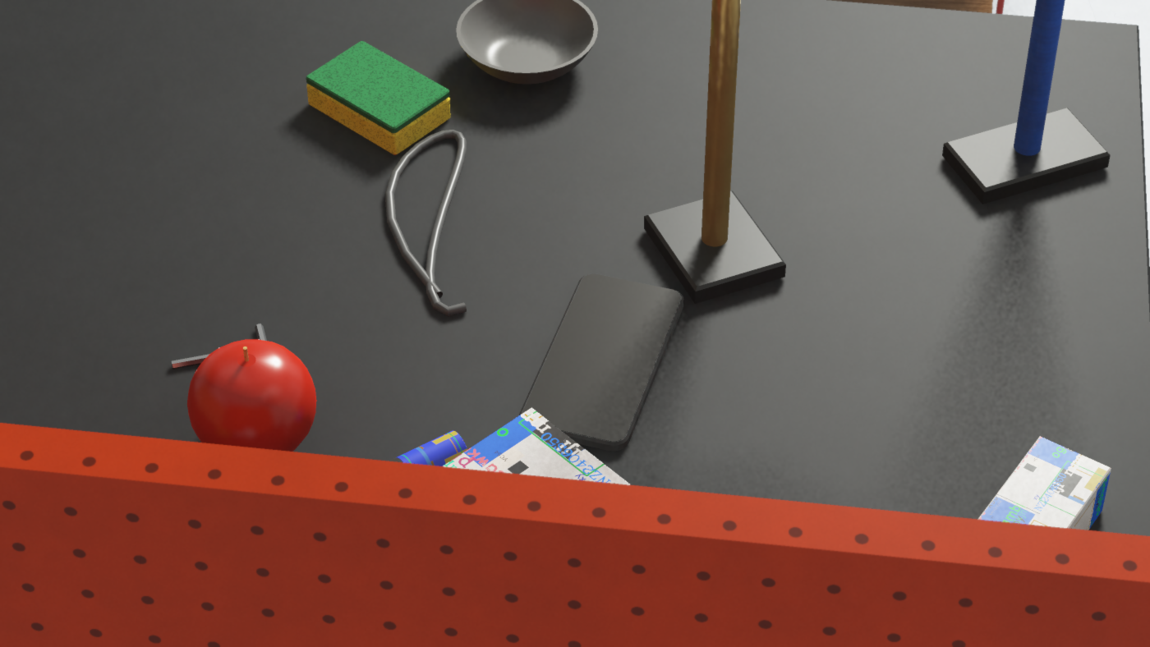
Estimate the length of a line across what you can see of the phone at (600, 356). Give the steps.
Actual size: about 7.2 cm
Edge pixels: (553, 337), (654, 378)
Size in pixels = sqrt((654 - 553)^2 + (378 - 337)^2) = 109 px
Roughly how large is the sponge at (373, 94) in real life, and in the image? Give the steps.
Actual size: about 9.3 cm
Edge pixels: (324, 65), (433, 129)
Size in pixels = sqrt((433 - 324)^2 + (129 - 65)^2) = 126 px
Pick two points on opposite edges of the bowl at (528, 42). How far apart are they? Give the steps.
Actual size: about 9.7 cm
Edge pixels: (459, 42), (594, 42)
Size in pixels = 594 - 459 = 135 px
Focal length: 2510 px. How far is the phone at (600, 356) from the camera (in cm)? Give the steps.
Distance from the camera = focal length * actual size / size in pixels = 2510 * 7.2 / 109 = 165.8 cm
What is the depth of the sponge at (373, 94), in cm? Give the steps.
Distance from the camera = focal length * actual size / size in pixels = 2510 * 9.3 / 126 = 185.3 cm
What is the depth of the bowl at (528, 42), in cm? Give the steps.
Distance from the camera = focal length * actual size / size in pixels = 2510 * 9.7 / 135 = 180.3 cm
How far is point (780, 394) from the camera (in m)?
1.58
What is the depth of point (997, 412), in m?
1.57
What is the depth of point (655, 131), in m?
1.77
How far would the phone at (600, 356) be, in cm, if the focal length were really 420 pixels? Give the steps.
Distance from the camera = focal length * actual size / size in pixels = 420 * 7.2 / 109 = 27.7 cm
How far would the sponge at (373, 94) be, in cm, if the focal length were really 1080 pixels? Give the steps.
Distance from the camera = focal length * actual size / size in pixels = 1080 * 9.3 / 126 = 79.7 cm
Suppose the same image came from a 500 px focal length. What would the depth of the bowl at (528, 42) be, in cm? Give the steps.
Distance from the camera = focal length * actual size / size in pixels = 500 * 9.7 / 135 = 35.9 cm
